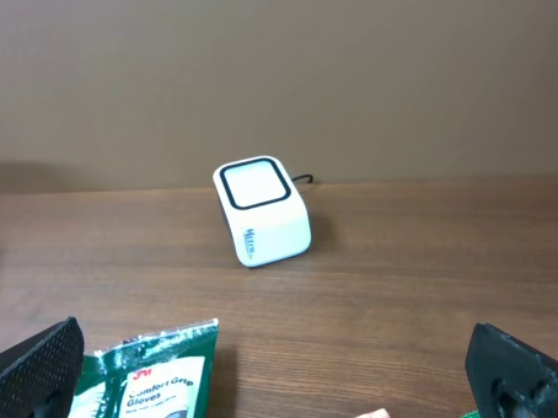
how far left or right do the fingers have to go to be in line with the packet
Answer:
Left: 0.099 metres.
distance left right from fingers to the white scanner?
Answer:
Left: 0.011 metres.
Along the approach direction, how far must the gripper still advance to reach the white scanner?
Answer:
0.320 metres.
